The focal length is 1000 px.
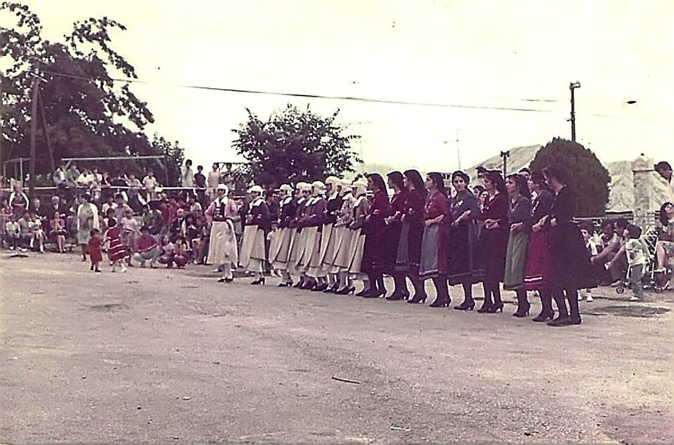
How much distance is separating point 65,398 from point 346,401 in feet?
5.63

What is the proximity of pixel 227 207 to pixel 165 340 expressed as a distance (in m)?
6.99

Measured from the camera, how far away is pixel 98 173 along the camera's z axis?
60.7 feet

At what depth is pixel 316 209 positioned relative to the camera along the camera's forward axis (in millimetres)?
14133

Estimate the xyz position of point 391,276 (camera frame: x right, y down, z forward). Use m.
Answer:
(0.76, 0.76, 13.86)

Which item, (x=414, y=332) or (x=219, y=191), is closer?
(x=414, y=332)

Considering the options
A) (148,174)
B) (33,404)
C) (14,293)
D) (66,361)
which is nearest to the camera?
(33,404)

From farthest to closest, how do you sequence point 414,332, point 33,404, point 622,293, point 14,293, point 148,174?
point 148,174 → point 622,293 → point 14,293 → point 414,332 → point 33,404

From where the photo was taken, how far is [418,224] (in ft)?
40.9

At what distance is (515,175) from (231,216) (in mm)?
5754

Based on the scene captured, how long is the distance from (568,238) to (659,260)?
5213 mm

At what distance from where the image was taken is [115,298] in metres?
11.6

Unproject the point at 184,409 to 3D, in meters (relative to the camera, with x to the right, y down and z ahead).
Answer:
(-0.89, 1.10, 5.84)

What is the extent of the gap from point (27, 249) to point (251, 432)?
541 inches

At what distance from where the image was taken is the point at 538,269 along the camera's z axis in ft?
33.5

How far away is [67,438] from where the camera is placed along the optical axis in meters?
5.17

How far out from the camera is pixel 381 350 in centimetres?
818

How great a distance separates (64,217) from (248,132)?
4028mm

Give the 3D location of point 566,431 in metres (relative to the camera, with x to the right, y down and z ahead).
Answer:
(1.26, 1.15, 5.50)

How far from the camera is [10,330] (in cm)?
862

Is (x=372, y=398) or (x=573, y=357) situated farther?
(x=573, y=357)

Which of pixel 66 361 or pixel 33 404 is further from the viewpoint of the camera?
pixel 66 361

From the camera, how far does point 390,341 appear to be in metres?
8.70
